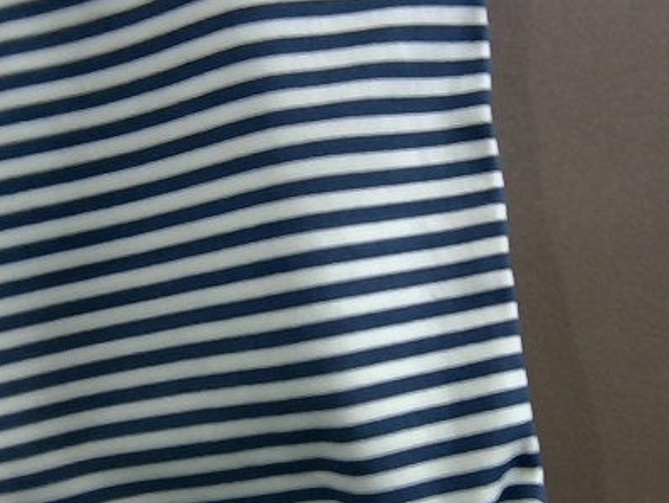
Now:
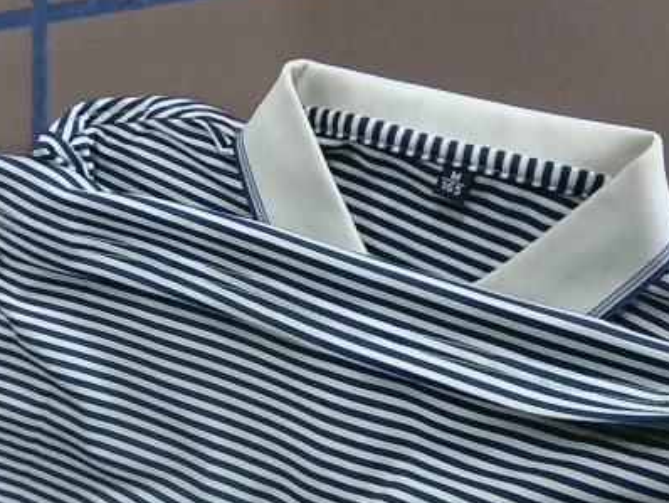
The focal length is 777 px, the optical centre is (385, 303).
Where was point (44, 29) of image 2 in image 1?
out of view
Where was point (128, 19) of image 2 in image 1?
out of view
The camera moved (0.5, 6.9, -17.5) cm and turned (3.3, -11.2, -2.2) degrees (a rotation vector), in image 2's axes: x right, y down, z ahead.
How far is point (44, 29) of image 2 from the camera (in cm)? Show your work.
Match in image 1: out of view, so can't triangulate
Depth by eye: about 38.4 cm
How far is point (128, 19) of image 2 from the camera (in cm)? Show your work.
Match in image 1: out of view, so can't triangulate
Depth by eye: about 36.9 cm
